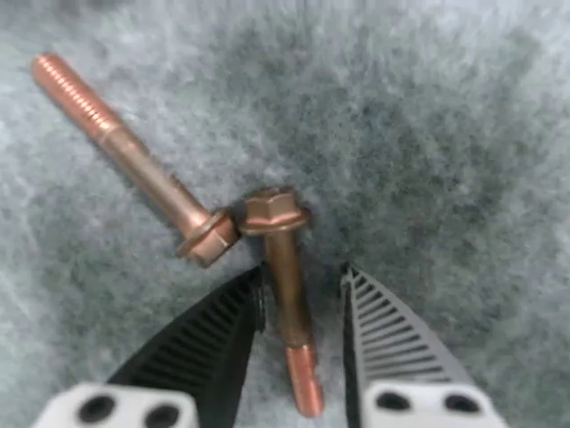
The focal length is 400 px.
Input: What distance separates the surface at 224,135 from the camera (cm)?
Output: 11.4 cm
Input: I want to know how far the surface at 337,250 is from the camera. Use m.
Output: 0.116 m
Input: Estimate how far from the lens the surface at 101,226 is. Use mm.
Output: 126 mm
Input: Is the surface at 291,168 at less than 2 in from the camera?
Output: No
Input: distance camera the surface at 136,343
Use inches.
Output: 5.3 in
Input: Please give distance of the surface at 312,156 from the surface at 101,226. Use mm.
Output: 69 mm
